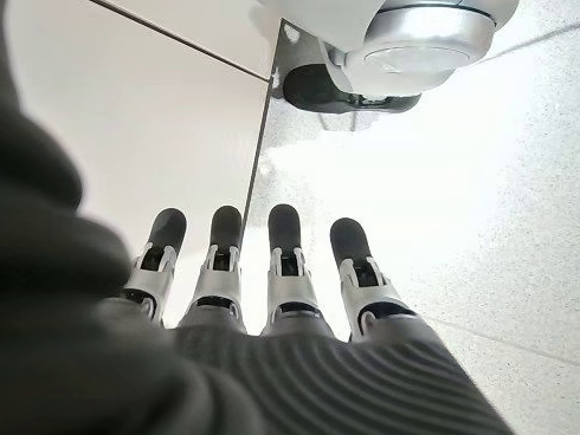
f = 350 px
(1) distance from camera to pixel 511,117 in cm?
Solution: 51.8
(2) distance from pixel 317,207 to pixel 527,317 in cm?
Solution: 32.8
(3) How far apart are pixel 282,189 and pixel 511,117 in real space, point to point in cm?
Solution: 31.6
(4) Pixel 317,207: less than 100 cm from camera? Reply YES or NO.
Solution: YES
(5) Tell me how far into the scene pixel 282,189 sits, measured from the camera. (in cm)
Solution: 59.7
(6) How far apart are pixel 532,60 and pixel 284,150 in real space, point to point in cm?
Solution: 32.9
